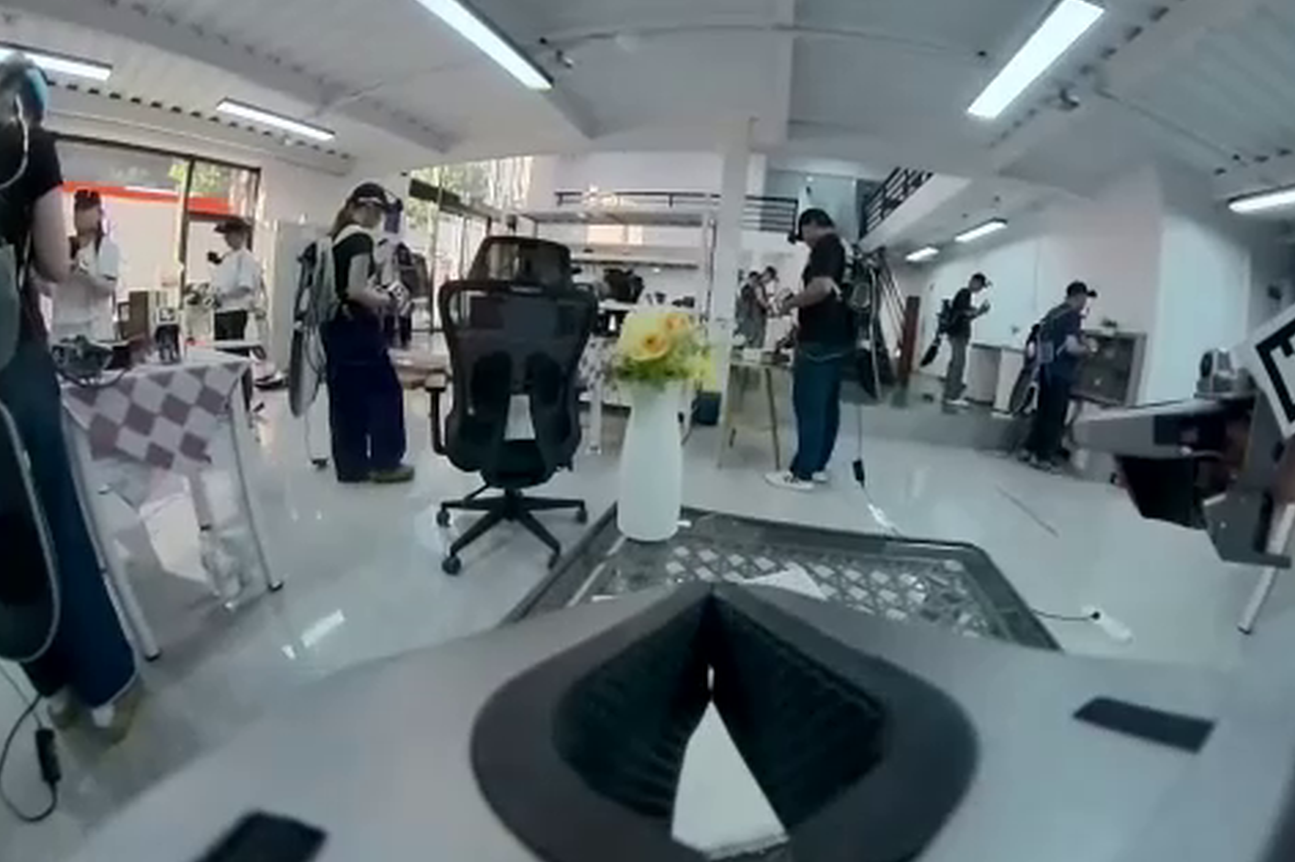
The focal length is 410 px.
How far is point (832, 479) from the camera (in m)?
2.735
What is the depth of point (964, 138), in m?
3.118
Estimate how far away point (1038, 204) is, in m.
3.931
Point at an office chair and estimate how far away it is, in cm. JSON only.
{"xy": [511, 385], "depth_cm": 131.5}
